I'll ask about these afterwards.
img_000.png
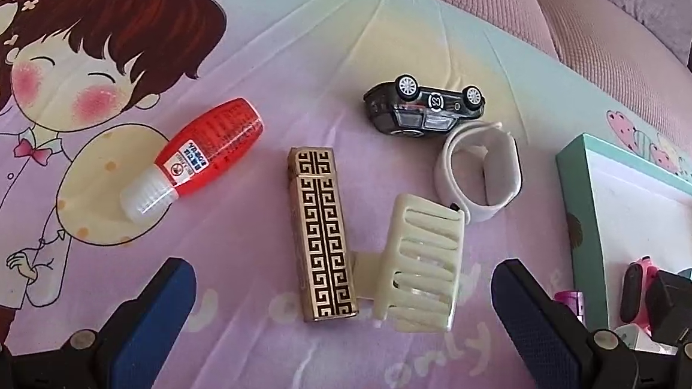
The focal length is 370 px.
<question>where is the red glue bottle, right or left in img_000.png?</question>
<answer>Left.</answer>
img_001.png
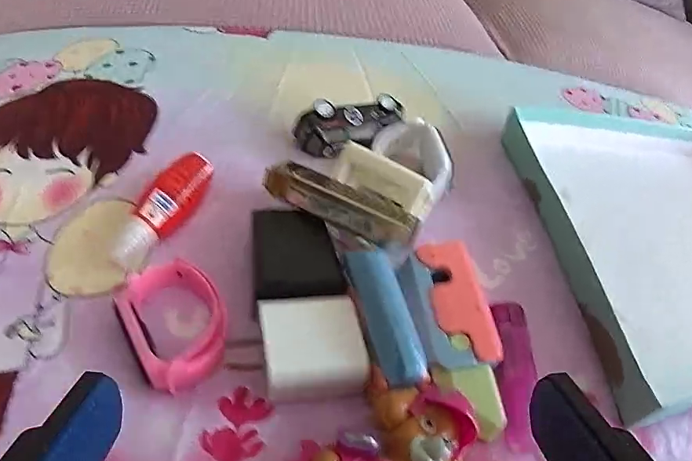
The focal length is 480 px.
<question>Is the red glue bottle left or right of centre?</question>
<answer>Left.</answer>
